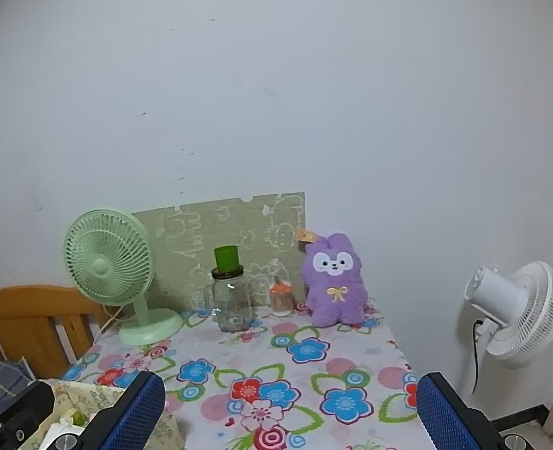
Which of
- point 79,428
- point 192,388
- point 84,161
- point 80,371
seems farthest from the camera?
point 84,161

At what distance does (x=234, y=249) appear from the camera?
681 mm

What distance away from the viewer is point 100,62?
719 millimetres

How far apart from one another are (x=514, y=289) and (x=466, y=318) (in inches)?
9.32

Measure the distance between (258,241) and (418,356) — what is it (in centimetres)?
58.4

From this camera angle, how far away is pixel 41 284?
824 millimetres

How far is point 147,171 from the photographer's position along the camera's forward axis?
774 mm

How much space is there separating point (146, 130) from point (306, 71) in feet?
1.388

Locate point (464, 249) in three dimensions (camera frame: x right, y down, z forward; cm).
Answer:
(51.8, 4.9, 77.2)

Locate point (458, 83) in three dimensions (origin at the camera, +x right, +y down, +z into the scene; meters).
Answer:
(0.472, -0.405, 0.697)

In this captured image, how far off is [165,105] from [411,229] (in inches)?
27.75

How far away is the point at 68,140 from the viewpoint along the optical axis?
760 millimetres

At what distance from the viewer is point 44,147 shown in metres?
0.763

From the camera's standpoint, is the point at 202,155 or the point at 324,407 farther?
the point at 202,155

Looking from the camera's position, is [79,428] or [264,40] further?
[264,40]

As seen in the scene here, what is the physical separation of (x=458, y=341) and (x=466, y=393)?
0.794 ft

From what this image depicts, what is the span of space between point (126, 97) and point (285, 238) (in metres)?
0.574

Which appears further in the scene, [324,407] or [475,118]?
[475,118]

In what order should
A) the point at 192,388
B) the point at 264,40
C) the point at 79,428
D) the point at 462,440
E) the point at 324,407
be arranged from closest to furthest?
the point at 462,440, the point at 79,428, the point at 324,407, the point at 192,388, the point at 264,40

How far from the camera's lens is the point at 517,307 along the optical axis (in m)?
0.585

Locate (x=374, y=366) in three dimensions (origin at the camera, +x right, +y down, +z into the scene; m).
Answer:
(0.171, 0.242, 0.495)

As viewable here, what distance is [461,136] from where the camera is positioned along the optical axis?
2.370 ft

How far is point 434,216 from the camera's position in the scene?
762mm
